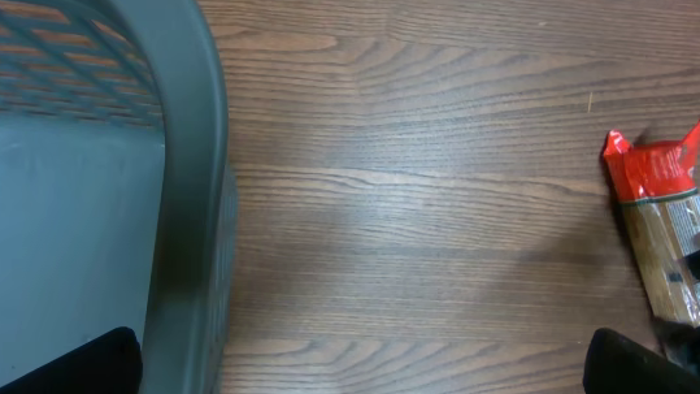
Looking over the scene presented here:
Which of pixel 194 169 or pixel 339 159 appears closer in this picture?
pixel 194 169

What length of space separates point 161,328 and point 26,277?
1.030 feet

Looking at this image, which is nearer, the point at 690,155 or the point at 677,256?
the point at 677,256

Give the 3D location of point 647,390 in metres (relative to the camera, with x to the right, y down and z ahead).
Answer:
(0.050, 0.033, 0.070)

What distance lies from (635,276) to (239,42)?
449 mm

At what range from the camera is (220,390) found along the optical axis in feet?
1.280

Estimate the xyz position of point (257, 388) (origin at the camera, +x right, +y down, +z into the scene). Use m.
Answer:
(-0.086, 0.179, 0.393)

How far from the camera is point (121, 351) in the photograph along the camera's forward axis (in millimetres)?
90

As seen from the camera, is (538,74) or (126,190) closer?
(126,190)

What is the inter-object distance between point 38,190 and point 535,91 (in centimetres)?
45.9

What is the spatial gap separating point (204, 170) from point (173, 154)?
10 mm

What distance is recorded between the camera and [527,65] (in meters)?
0.408

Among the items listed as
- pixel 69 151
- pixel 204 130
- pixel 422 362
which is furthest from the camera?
pixel 422 362

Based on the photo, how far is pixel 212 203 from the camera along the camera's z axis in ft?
0.431

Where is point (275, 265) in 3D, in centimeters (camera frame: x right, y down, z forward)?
(-6.9, 6.4, 39.3)

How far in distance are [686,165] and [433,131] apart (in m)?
0.228

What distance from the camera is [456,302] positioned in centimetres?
40.5

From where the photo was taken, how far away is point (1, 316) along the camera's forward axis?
1.167ft

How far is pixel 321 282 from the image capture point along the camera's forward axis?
39.6 centimetres

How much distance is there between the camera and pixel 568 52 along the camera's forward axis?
1.347ft

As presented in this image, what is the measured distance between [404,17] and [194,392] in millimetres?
366

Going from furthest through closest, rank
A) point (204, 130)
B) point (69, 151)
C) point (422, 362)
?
point (422, 362) → point (69, 151) → point (204, 130)

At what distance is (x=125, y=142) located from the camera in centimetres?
36.7
